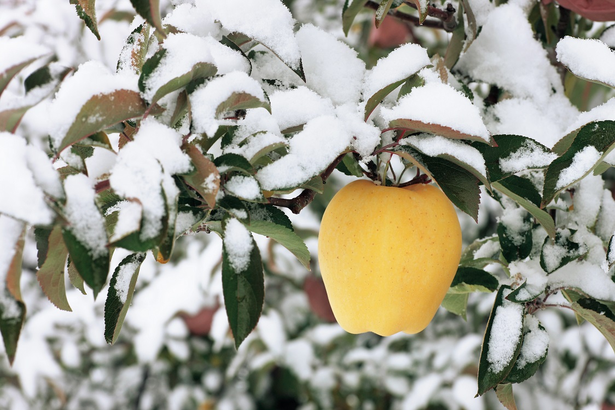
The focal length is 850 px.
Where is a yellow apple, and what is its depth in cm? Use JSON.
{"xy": [388, 256], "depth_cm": 49.5}
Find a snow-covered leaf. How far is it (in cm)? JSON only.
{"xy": [242, 279], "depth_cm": 43.5}
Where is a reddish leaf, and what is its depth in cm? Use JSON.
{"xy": [103, 114], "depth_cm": 41.6}
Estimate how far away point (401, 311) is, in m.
0.51
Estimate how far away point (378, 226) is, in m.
0.49
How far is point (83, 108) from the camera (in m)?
0.41
